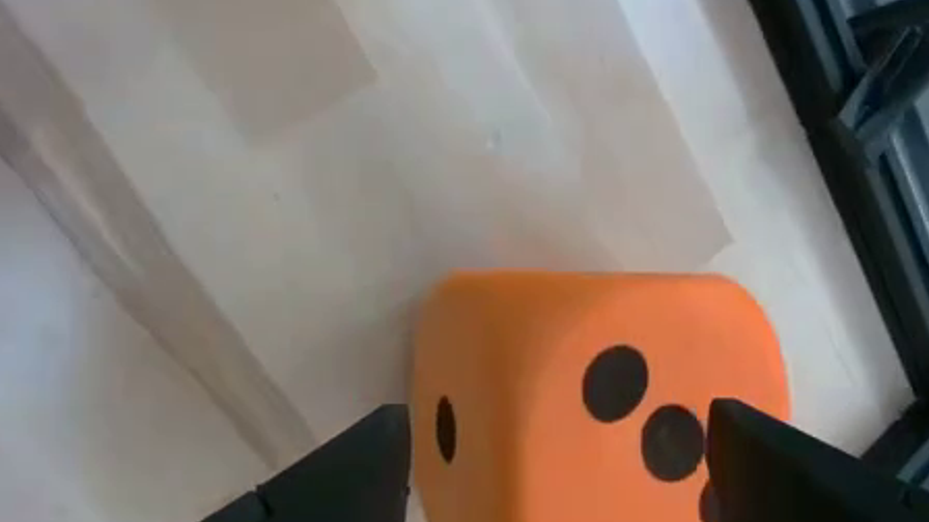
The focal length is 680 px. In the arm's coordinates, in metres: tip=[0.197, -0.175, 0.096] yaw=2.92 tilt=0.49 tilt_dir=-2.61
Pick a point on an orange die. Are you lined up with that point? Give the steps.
Orange die: at (577, 367)
Where the gripper would land: (490, 404)
Error right in the picture ≈ 0.016 m
Error up in the picture ≈ 0.009 m
Picture right, in the arm's axes = (cos(yaw), sin(yaw)) = (cos(2.92), sin(2.92)) = (-0.976, 0.220)
Picture up, in the arm's axes = (-sin(yaw), cos(yaw)) = (-0.220, -0.976)
Move = error right × picture right + error up × picture up = 0.016 × (-0.976, 0.220) + 0.009 × (-0.220, -0.976) = (-0.018, -0.005) m
New position = tip + move = (0.197, -0.175) + (-0.018, -0.005) = (0.179, -0.180) m
Distance to move = √((-0.018)² + (-0.005)²) = 0.019 m
Lined up (within 0.02 m)? 0.019 < 0.02, so yes
